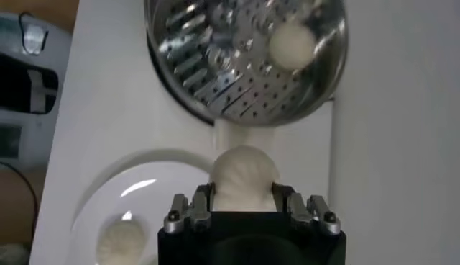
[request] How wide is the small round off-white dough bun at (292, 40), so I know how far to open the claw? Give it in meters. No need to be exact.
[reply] 0.07
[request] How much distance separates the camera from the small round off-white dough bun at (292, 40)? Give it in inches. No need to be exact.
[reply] 15
